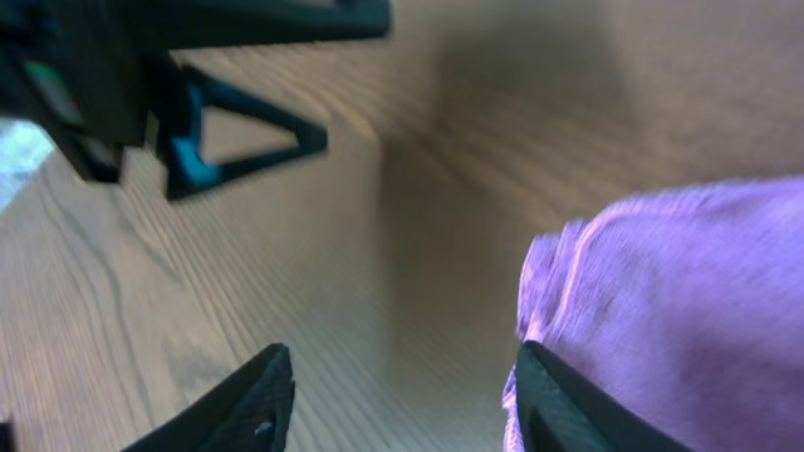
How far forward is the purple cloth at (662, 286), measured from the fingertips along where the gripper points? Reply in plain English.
The approach depth from the fingertips to the purple cloth at (662, 286) is about 7.8 centimeters.
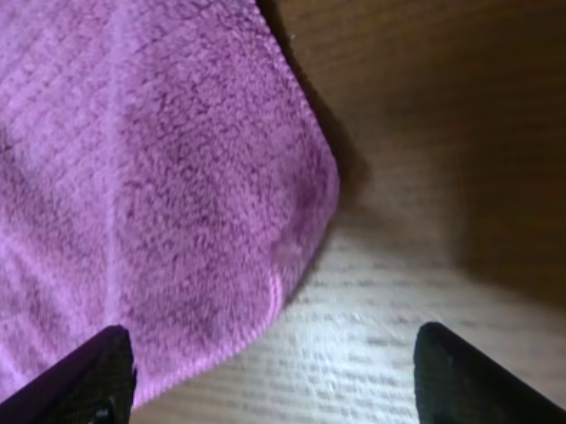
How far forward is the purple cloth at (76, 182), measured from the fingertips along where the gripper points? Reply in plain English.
The approach depth from the fingertips to the purple cloth at (76, 182) is about 7.9 centimeters.
